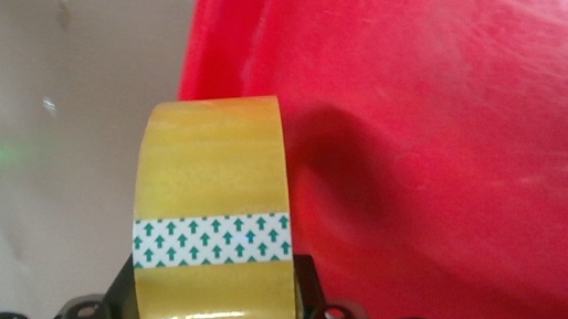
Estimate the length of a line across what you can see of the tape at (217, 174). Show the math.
Real size ~ 4.7 cm
Opposite edges: (132, 245), (289, 229)
Size in the image = sqrt((289 - 132)**2 + (245 - 229)**2) = 158 px
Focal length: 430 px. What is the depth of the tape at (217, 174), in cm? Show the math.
Distance = focal length * real size / size in the image = 430 * 4.7 / 158 = 12.8 cm
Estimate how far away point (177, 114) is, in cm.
15.7
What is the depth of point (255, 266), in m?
0.124
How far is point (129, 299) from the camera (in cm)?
13.0
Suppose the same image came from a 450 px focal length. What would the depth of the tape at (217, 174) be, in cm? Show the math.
Distance = focal length * real size / size in the image = 450 * 4.7 / 158 = 13.4 cm
